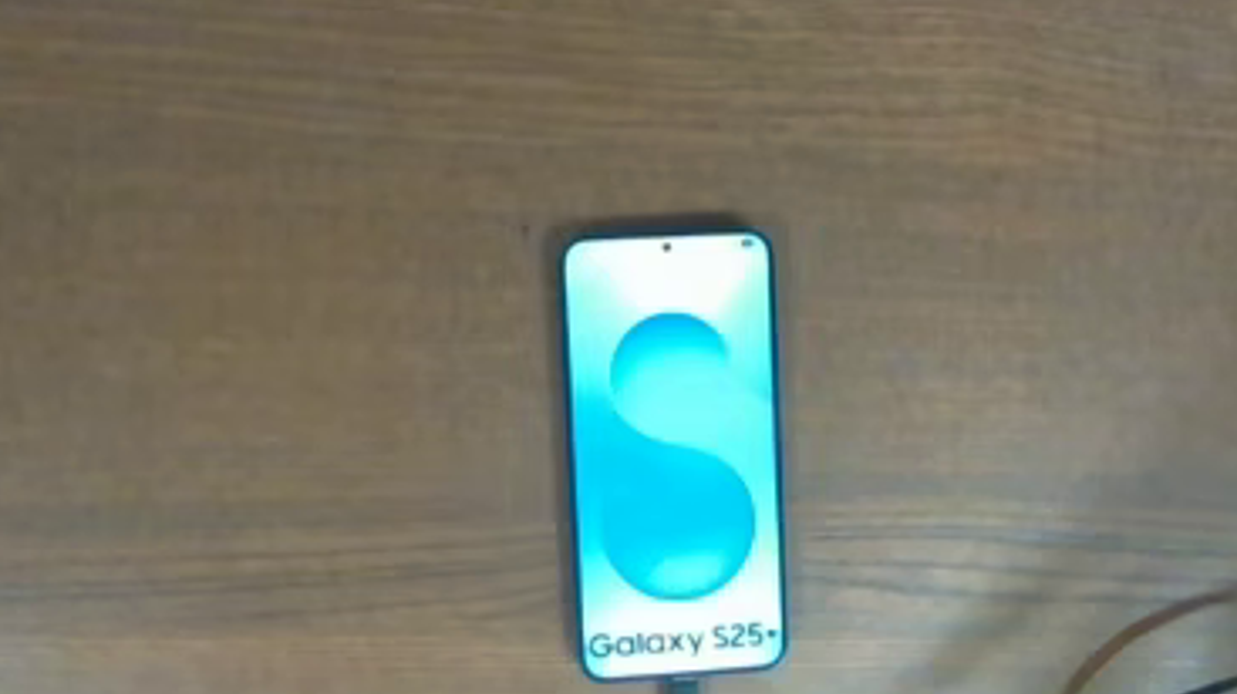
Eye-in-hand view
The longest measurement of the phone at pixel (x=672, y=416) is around 159 millimetres.
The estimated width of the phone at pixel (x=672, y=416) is 75 millimetres.
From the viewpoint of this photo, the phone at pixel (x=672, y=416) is 388 millimetres away.
